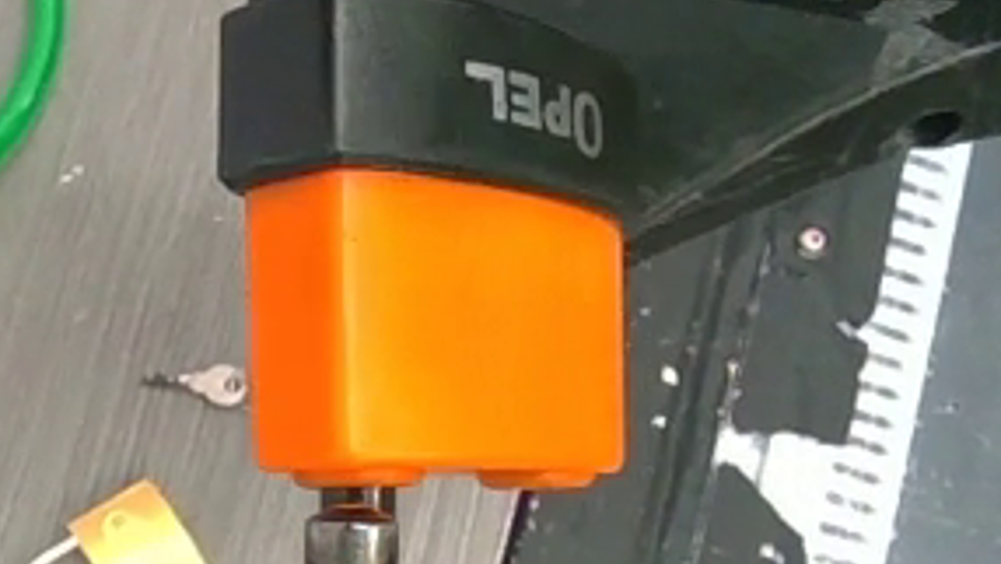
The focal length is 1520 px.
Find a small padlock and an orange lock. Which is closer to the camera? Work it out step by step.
Small padlock: at (127, 534), depth ~ 48.6 cm
Orange lock: at (439, 324), depth ~ 13.1 cm
Comparison: 13.1 < 48.6
Closer to the camera: orange lock
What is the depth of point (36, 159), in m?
0.511
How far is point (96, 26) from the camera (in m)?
0.520
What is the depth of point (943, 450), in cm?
53.8
